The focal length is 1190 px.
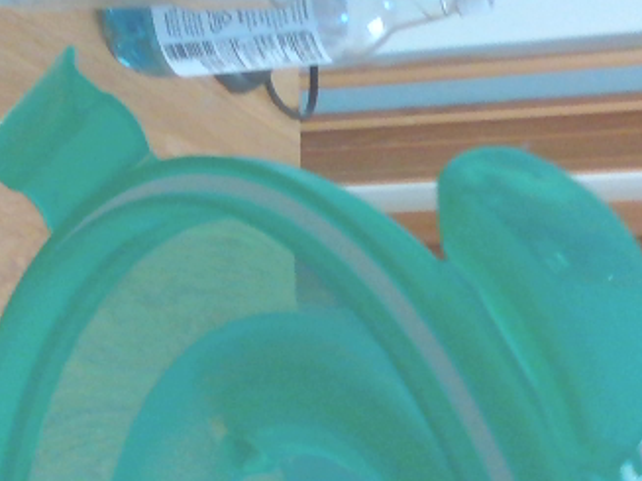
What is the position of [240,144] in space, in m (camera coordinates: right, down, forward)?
(-0.055, -0.066, 0.814)

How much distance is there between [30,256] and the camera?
21.71 inches

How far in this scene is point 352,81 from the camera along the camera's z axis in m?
1.234

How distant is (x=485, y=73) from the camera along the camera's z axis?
1.151 m

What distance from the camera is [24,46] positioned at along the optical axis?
557 millimetres

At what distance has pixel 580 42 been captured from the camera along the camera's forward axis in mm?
1062

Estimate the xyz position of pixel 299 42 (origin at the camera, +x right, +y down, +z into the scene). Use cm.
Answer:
(-1.1, -10.0, 59.6)

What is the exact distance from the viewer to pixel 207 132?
2.495 ft

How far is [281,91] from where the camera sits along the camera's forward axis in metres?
0.899

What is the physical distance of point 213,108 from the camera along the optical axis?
772 millimetres

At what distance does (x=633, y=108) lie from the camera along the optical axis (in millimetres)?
1198

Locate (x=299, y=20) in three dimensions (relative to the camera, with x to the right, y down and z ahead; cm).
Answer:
(-1.1, -10.9, 58.4)
